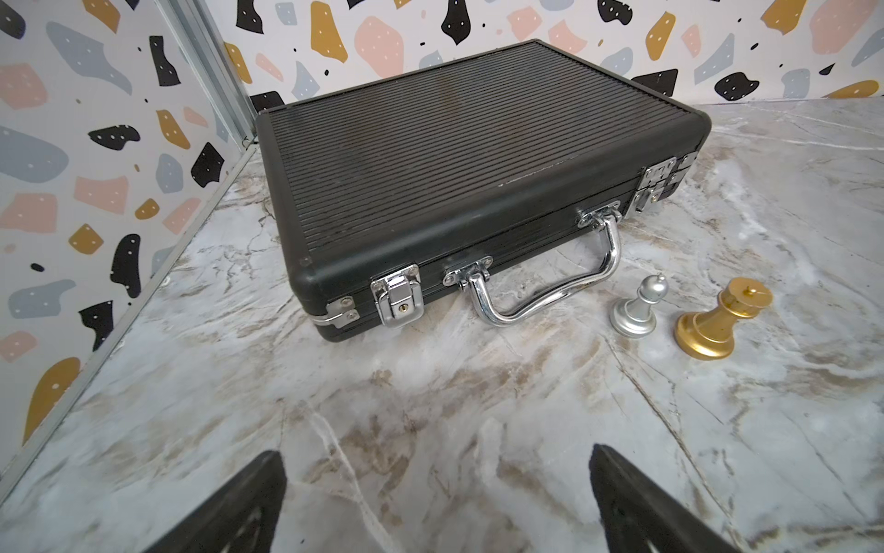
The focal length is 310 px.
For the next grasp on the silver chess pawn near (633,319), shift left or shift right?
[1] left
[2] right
[2]
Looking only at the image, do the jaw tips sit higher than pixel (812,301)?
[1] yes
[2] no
[2]
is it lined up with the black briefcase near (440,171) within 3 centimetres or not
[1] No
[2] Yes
[1]
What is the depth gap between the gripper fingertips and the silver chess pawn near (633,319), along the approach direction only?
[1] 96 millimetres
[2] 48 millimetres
[1]
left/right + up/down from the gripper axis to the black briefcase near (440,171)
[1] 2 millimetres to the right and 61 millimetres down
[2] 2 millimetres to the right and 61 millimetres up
[2]
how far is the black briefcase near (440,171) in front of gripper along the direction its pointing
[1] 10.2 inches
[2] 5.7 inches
[2]
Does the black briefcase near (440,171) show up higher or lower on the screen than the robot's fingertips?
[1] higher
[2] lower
[1]
